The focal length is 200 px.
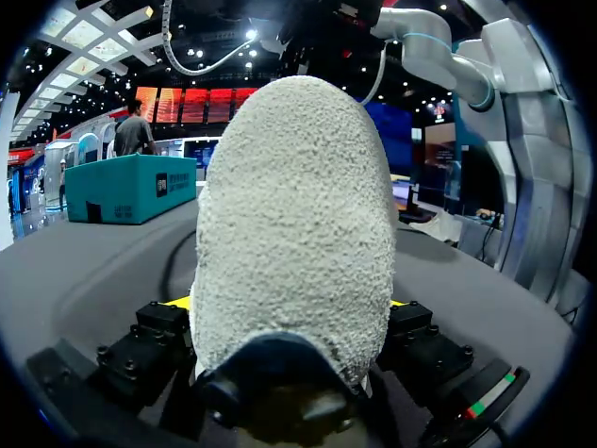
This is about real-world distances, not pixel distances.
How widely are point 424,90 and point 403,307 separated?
5.951 m

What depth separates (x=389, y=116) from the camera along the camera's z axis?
93.51 inches

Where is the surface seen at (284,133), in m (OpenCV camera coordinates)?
(-0.004, -0.024, 0.050)

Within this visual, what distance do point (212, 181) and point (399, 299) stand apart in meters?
0.182

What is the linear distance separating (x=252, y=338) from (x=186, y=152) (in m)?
5.899

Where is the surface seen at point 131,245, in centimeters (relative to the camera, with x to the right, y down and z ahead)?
(-24.5, 3.3, 21.7)

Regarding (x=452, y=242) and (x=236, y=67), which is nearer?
(x=452, y=242)

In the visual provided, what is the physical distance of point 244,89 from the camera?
449.4cm

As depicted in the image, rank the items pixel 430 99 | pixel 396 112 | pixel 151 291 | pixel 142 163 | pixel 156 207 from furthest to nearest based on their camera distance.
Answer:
pixel 430 99 > pixel 396 112 > pixel 156 207 > pixel 142 163 > pixel 151 291

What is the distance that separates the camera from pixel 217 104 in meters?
4.433

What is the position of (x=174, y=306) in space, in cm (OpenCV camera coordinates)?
(-5.4, 3.6, 7.0)

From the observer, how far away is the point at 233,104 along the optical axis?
454.7 centimetres

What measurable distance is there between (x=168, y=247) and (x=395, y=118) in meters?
3.135

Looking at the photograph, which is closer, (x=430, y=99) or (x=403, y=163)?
(x=403, y=163)

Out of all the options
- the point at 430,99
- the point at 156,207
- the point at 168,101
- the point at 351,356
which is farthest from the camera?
the point at 168,101

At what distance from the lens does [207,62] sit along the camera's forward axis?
3.588m

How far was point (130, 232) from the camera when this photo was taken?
0.869 feet

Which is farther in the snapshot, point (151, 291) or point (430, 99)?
point (430, 99)

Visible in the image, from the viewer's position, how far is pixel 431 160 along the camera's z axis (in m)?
3.949

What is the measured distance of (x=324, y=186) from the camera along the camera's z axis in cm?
5.1

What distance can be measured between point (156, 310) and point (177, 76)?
6570mm

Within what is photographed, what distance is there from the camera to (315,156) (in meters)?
0.051

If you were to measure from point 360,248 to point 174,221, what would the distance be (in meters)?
0.409
